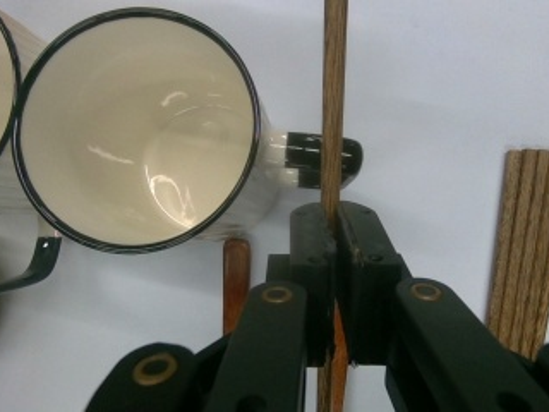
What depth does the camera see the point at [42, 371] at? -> 9.2 inches
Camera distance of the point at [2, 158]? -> 5.6 inches
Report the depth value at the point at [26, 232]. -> 9.5 inches
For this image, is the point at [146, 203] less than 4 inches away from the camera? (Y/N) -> N
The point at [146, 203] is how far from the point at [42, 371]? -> 4.9 inches
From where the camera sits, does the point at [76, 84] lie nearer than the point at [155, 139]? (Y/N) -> Y
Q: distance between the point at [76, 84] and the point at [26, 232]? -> 5.2 inches
